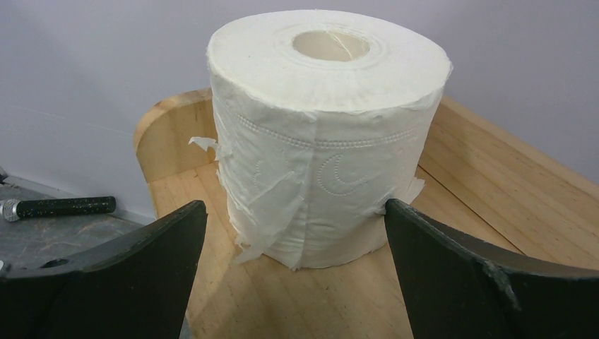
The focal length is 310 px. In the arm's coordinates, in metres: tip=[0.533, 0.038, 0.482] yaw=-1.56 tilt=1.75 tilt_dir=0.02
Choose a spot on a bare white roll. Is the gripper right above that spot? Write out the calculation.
Bare white roll: at (329, 78)
Spot straight below the gripper: (295, 205)
Offset right in the image ≈ 0.008 m
Offset up in the image ≈ 0.005 m
Image right, in the arm's axes = (cos(yaw), sin(yaw)) = (cos(-1.56), sin(-1.56)) = (0.011, -1.000)
Image up, in the arm's axes = (-sin(yaw), cos(yaw)) = (1.000, 0.011)
Move = offset right × image right + offset up × image up = 0.008 × (0.011, -1.000) + 0.005 × (1.000, 0.011) = (0.005, -0.008) m
Goal = tip + move = (0.533, 0.038) + (0.005, -0.008) = (0.538, 0.030) m
Distance to move = √(0.005² + (-0.008)²) = 0.009 m
Lined up (within 0.02 m)? 0.009 < 0.02, so yes
